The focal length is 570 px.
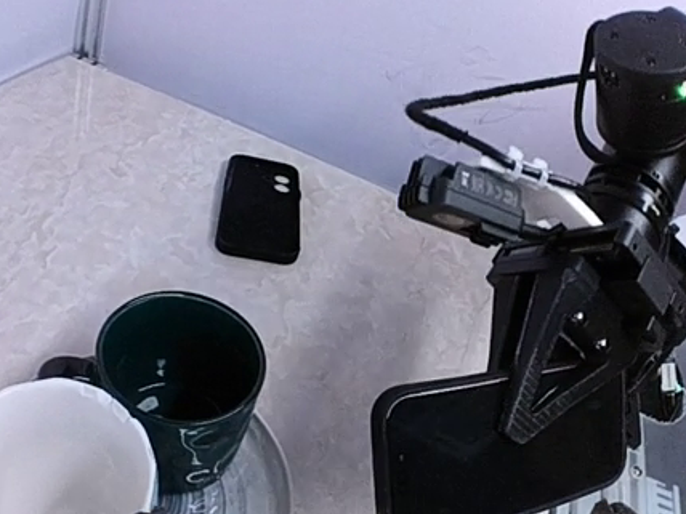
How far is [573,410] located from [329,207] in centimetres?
37.8

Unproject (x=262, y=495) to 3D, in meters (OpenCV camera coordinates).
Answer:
(-0.050, 0.143, 0.318)

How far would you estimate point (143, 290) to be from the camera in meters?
0.427

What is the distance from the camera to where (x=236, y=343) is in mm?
311

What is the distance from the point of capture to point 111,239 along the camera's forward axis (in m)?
0.457

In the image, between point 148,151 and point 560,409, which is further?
point 148,151

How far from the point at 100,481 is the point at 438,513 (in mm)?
158

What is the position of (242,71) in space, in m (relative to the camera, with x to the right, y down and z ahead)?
(-0.134, -0.246, 0.719)

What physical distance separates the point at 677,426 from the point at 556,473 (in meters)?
0.323

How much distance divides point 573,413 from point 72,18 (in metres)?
0.788

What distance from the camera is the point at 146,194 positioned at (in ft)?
1.697

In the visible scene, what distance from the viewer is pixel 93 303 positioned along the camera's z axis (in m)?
0.401

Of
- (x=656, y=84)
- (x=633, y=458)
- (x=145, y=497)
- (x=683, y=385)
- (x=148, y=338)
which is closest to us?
(x=145, y=497)

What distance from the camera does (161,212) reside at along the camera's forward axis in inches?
19.88

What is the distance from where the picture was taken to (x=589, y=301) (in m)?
0.247

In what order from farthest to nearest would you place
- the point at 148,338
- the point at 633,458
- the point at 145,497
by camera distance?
the point at 633,458
the point at 148,338
the point at 145,497

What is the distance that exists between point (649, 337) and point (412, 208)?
0.428 feet

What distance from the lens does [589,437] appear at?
0.258m

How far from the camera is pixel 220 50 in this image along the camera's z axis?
71.2 cm

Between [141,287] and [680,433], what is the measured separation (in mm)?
513

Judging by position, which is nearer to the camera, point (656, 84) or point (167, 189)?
point (656, 84)

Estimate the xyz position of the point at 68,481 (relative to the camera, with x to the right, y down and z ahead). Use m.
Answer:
(-0.137, 0.110, 0.243)

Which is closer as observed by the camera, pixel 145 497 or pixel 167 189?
pixel 145 497
